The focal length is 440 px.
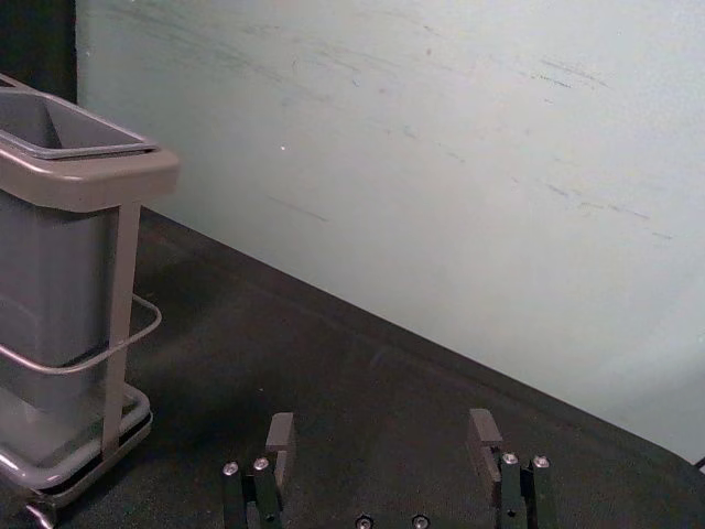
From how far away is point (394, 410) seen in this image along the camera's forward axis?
328mm

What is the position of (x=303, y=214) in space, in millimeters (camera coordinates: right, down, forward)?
(-86, -91, 774)

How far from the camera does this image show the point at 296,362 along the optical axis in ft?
1.117

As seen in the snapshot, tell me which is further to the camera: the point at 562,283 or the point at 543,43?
the point at 562,283

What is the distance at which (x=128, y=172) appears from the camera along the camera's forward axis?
0.150m

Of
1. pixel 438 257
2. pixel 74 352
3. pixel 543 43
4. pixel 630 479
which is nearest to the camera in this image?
pixel 74 352

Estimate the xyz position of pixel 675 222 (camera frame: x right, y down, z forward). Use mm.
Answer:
(446, -60, 591)

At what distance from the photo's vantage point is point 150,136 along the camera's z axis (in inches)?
32.02

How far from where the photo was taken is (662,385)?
0.677 m

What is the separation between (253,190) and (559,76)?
20.26 inches

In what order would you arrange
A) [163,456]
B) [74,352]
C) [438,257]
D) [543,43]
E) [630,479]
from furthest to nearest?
[438,257]
[543,43]
[630,479]
[163,456]
[74,352]

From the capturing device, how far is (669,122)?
55.6 centimetres

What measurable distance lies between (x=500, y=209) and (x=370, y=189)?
0.209 m

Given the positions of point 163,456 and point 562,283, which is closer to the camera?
point 163,456

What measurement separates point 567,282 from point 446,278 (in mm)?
186

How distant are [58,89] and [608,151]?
920 mm

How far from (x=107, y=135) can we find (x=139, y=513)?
0.179m

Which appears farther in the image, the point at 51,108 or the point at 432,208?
the point at 432,208

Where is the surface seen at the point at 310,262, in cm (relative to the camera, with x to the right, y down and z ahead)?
(-7.7, -0.5, 80.6)

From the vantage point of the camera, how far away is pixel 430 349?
41.2 cm

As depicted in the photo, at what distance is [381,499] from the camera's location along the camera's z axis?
0.261 m

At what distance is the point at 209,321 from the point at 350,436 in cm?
14.6

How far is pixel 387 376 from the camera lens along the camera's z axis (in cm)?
35.9
